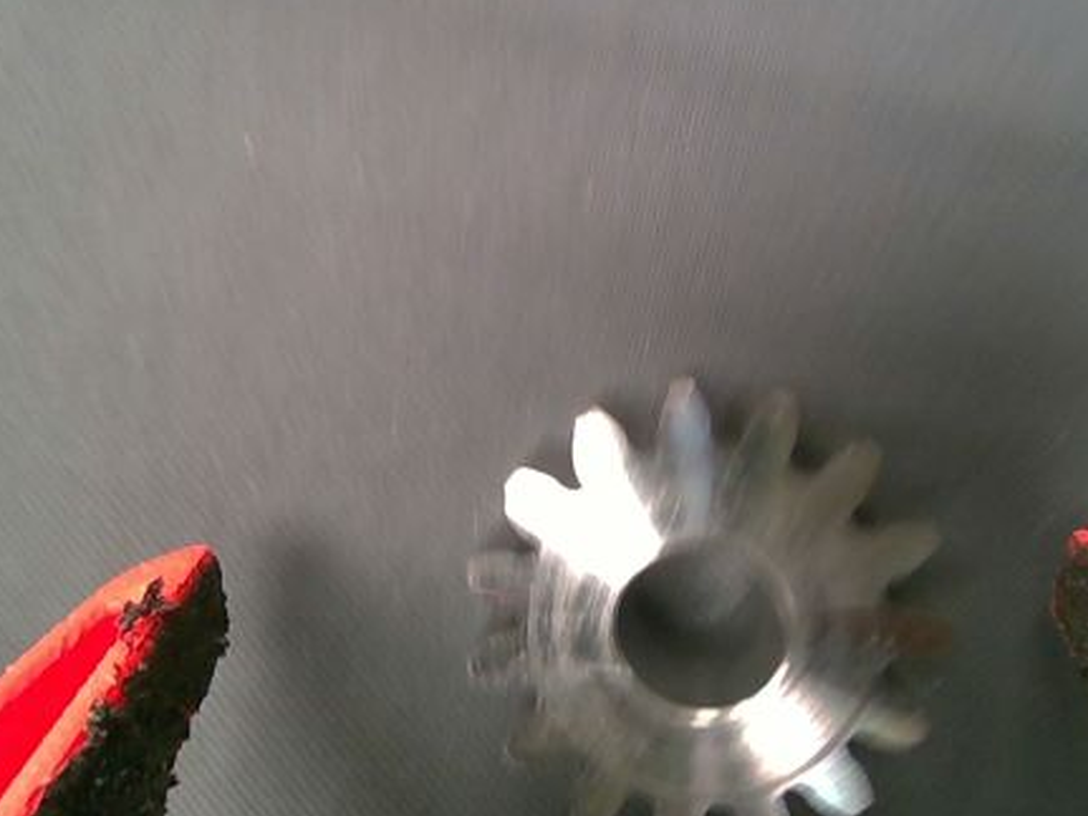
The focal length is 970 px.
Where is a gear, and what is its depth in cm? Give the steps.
Location: (690, 635)
Edges: (493, 611), (886, 632)
Span in pixels = sqrt((886 - 493)^2 + (632 - 611)^2) = 394 px
True span: about 4.2 cm
Depth = focal length * true span / span in pixels = 970 * 4.2 / 394 = 10.3 cm
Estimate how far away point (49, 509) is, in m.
0.113
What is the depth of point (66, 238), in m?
0.113
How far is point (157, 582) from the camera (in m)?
0.087
